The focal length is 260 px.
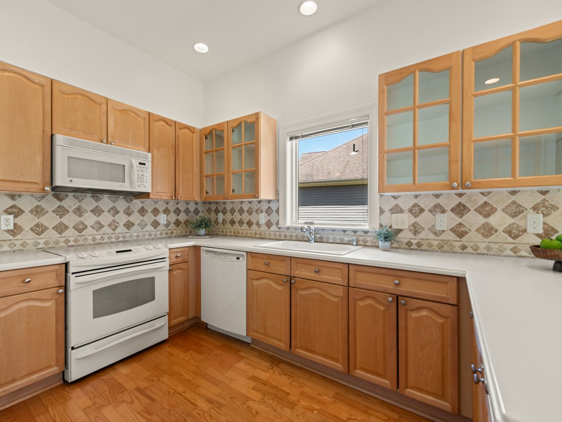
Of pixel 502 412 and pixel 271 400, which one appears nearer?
pixel 502 412

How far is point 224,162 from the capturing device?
3025mm

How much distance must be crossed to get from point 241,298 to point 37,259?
1540 mm

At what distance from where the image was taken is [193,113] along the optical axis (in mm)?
3538

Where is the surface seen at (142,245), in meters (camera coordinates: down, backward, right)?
(0.32, -2.45, -1.32)

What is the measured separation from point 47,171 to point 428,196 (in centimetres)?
294

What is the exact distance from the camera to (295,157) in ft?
9.56

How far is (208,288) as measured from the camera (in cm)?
267

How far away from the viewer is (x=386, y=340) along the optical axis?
5.68ft

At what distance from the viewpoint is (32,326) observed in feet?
5.54

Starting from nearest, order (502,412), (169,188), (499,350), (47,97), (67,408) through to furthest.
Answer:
(502,412)
(499,350)
(67,408)
(47,97)
(169,188)

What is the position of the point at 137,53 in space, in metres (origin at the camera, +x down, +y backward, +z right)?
(-1.75, -2.88, -1.61)

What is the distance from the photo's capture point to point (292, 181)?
2923mm

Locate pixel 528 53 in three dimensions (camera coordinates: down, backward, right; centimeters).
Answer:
(-91, -160, 142)

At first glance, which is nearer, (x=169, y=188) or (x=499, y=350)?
(x=499, y=350)

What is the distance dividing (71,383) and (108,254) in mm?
947

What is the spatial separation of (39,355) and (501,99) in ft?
11.1

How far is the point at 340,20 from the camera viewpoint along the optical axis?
2508 millimetres

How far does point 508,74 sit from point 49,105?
3156 mm

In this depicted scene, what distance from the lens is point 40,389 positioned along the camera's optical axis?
1.77 metres

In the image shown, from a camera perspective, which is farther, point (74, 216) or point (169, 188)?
point (169, 188)

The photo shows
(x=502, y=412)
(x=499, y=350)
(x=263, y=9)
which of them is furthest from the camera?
(x=263, y=9)

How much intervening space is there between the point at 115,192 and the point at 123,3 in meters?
1.66
